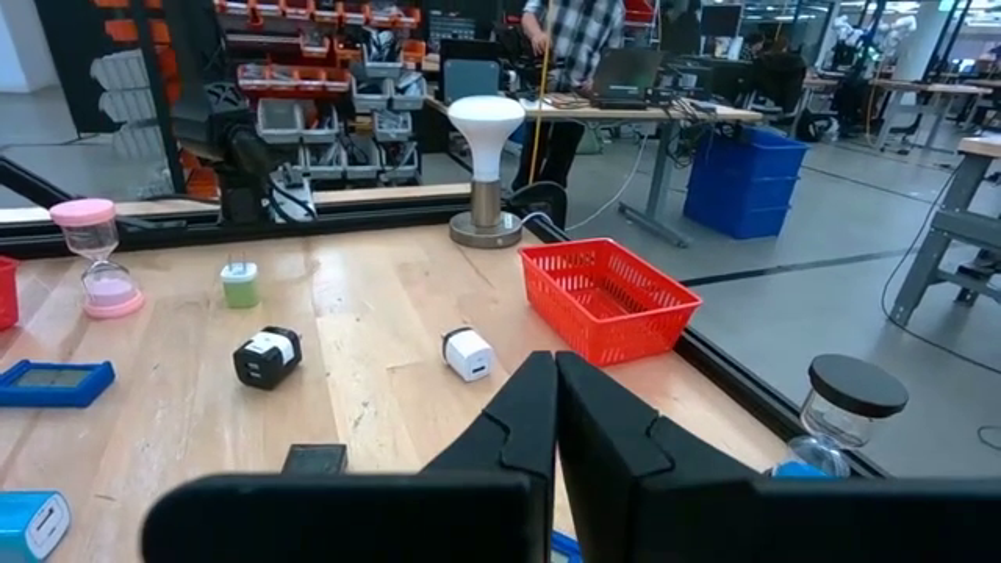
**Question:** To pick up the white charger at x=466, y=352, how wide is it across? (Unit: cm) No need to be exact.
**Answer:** 5 cm.

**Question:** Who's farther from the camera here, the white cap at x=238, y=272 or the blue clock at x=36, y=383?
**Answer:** The white cap.

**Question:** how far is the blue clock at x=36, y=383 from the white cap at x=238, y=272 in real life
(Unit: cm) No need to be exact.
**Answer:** 17 cm.

